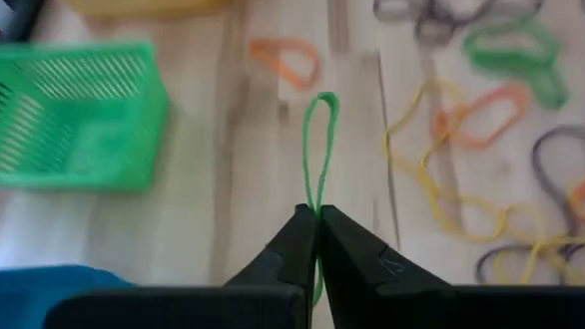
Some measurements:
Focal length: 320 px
(1) Depth check: which is nearer the camera, the point at <191, 193> or the green basket at pixel <61, 115>?
Solution: the point at <191, 193>
(2) Find the real distance, not the image one, between the point at <121, 162> and the green basket at pixel <61, 115>.
Solution: 14.3 cm
(3) How big is the depth gap between the point at <4, 22> and the point at <121, 162>?
Solution: 12.7 cm
(4) Give the depth of the point at <355, 106> relative to the camera.
Solution: 26.2 cm
(5) Estimate depth: the point at <145, 50>.
Solution: 23.9 cm
(6) what is distance of the point at <227, 67> to the camera
Solution: 29.4 cm
(7) Kindly provide the distance between the point at <145, 50> and the point at <227, 67>.
Solution: 7.5 cm
